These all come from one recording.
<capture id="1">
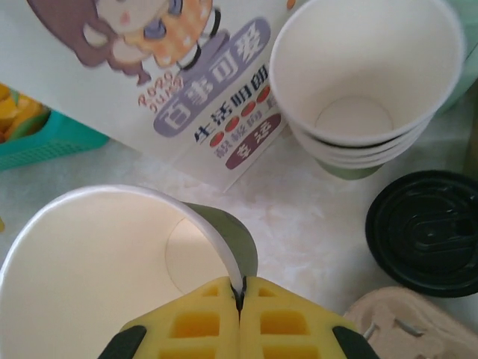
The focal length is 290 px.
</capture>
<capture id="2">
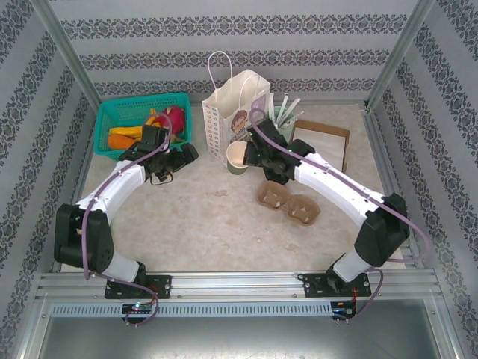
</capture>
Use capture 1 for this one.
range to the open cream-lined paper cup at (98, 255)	12.9cm.
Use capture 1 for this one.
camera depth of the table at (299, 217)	29.0cm.
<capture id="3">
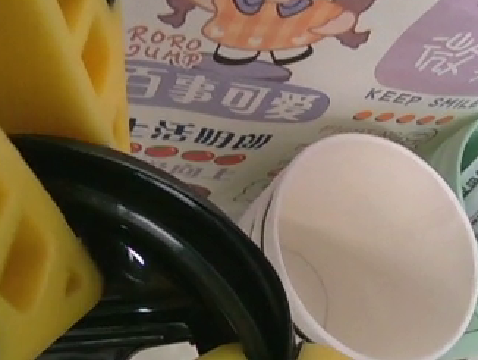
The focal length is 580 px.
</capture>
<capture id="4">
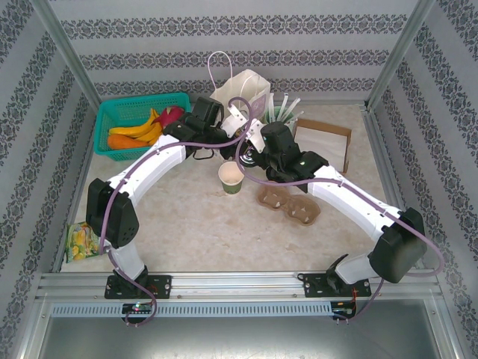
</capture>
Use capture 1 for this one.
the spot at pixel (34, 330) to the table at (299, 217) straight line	22.9cm.
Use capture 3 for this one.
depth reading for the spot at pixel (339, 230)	27.8cm.
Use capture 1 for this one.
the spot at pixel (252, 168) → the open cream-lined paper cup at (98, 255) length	20.8cm.
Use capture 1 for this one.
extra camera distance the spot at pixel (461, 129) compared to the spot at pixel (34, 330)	15.4cm.
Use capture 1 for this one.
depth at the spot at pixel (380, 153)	16.0cm.
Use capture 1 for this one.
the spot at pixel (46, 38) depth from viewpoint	10.9cm.
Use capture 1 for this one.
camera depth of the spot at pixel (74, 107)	13.5cm.
